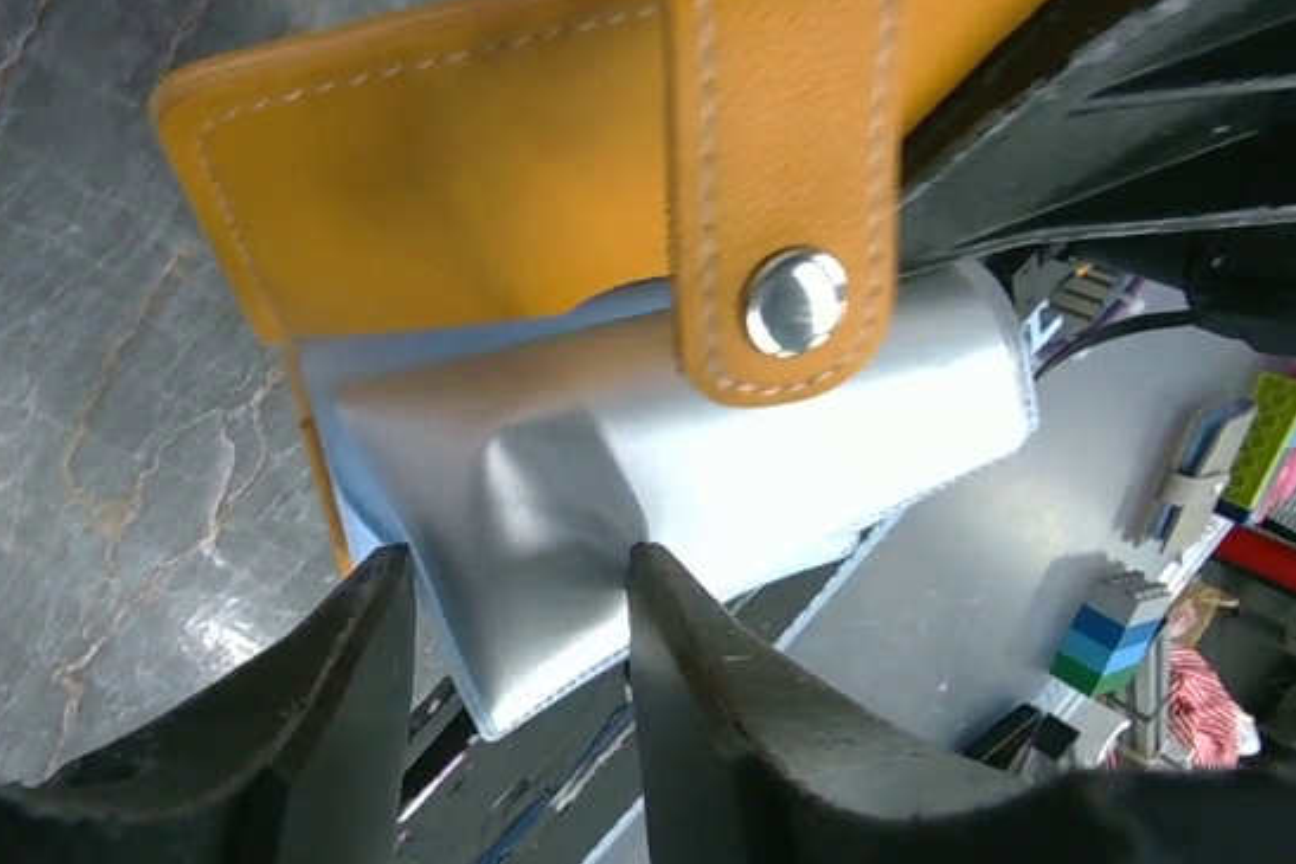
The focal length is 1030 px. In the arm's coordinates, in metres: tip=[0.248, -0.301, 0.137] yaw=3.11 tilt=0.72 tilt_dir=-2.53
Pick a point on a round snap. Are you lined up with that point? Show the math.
Round snap: pixel (797, 301)
Going straight down, the gripper lands at: (521, 559)
Error right in the picture: about -0.003 m
Error up in the picture: about 0.054 m
Picture right, in the arm's axes = (cos(yaw), sin(yaw)) = (cos(3.11), sin(3.11)) = (-1.000, 0.032)
Picture up, in the arm's axes = (-sin(yaw), cos(yaw)) = (-0.032, -1.000)
Move = error right * picture right + error up * picture up = -0.003 * (-1.000, 0.032) + 0.054 * (-0.032, -1.000) = (0.001, -0.054) m
Goal = tip + move = (0.248, -0.301) + (0.001, -0.054) = (0.249, -0.355) m
Length of the move = sqrt(0.001^2 + (-0.054)^2) = 0.054 m
Lined up (within 0.02 m)? 0.054 >= 0.02, so no
